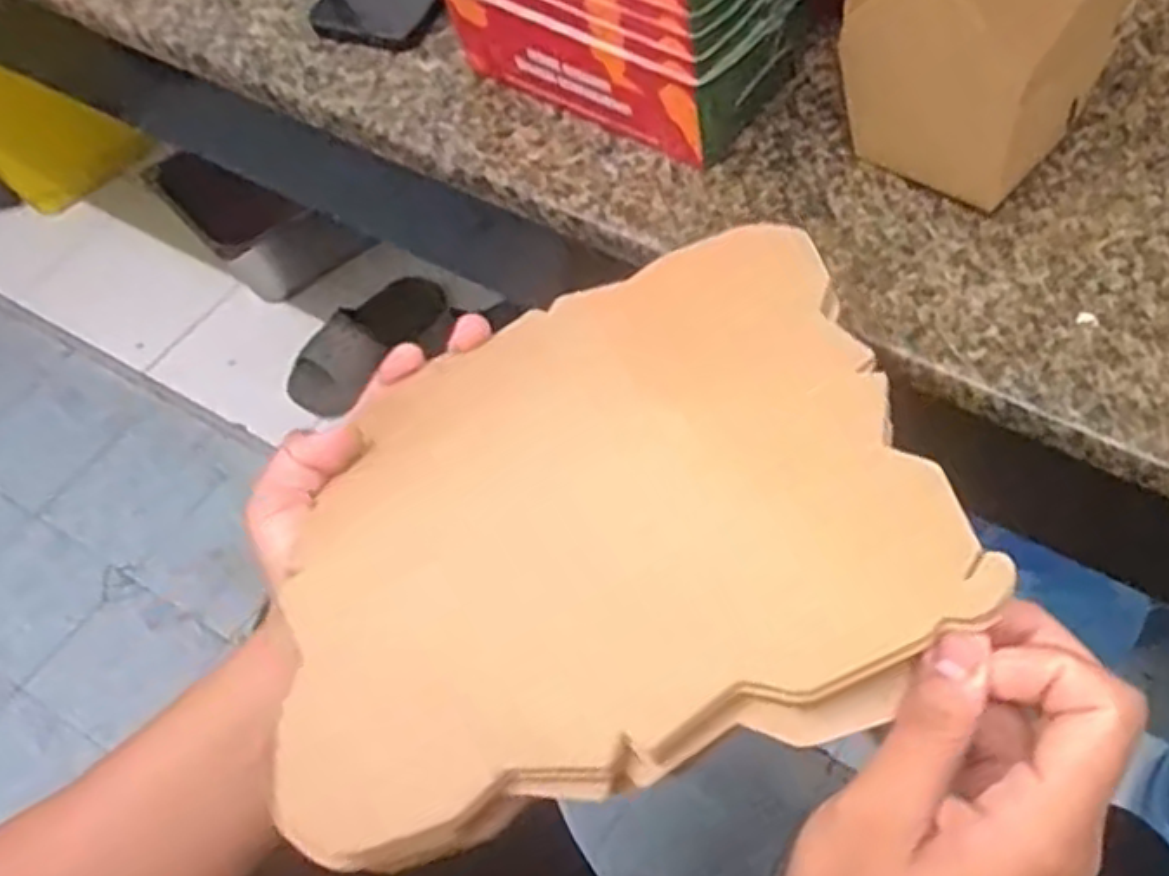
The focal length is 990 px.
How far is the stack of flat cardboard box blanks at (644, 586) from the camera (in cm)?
37.9
